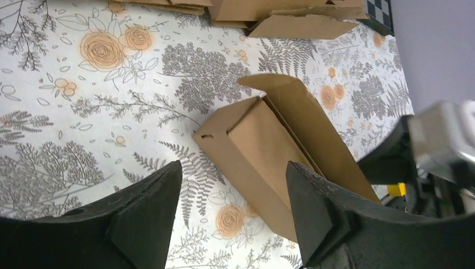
(1) Toward the floral cloth at <121, 72> in the image: is the box at <268, 131> moved up or down?
Solution: up
(2) State whether the box at <268, 131> appears to the left or right of the gripper in the photo.
Solution: right
(3) Determine whether the floral cloth at <121, 72> lies to the right or left of the gripper in image coordinates.
Solution: left
